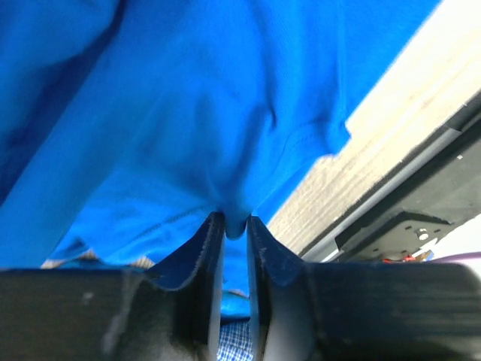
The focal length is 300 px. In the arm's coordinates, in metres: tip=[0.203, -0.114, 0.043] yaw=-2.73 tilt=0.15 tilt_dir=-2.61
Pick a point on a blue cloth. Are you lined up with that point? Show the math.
Blue cloth: at (152, 114)
Going straight down, the gripper lands at: (233, 212)
Error right in the image ≈ -0.029 m
Error up in the image ≈ 0.055 m
Image right, in the arm's axes = (cos(yaw), sin(yaw)) = (cos(-2.73), sin(-2.73)) = (-0.916, -0.400)
Image up, in the arm's axes = (-sin(yaw), cos(yaw)) = (0.400, -0.916)
Move = error right * image right + error up * image up = -0.029 * (-0.916, -0.400) + 0.055 * (0.400, -0.916) = (0.049, -0.039) m
Target = tip + move = (0.203, -0.114) + (0.049, -0.039) = (0.252, -0.153) m
Distance to move = sqrt(0.049^2 + (-0.039)^2) = 0.063 m
Lined up (within 0.02 m)? 0.063 >= 0.02, so no
